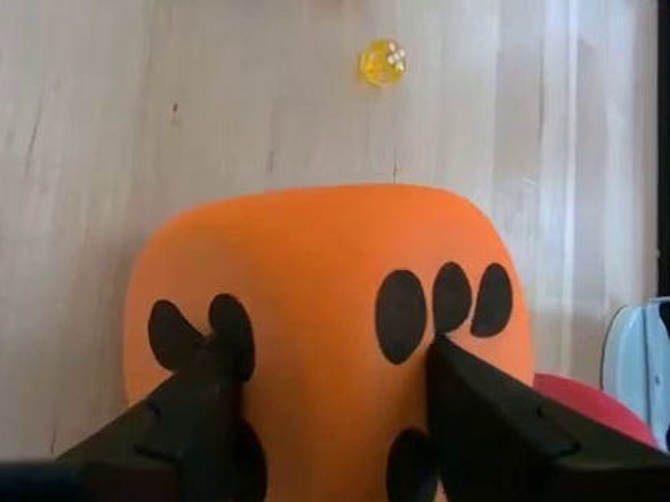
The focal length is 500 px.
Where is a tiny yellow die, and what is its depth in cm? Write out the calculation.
Location: (383, 56)
Edges: (382, 39), (382, 85)
Span in the image = 85 − 39 = 46 px
Actual span ≈ 1.8 cm
Distance from the camera = focal length × actual span / span in the image = 500 × 1.8 / 46 = 19.6 cm
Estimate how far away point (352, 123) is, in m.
0.20
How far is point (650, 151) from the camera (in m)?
0.40
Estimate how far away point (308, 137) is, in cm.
18.9
